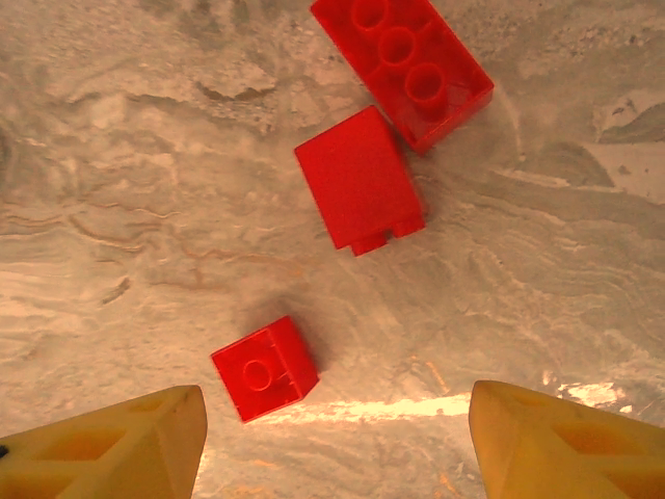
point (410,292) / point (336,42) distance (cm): 9.7
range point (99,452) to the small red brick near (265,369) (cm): 9.3
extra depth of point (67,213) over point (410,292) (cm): 5.5
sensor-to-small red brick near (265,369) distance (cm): 16.3
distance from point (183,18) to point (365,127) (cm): 11.7
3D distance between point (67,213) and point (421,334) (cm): 19.5
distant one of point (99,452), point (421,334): point (421,334)
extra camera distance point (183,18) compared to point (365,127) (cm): 5.4
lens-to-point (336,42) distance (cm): 14.0
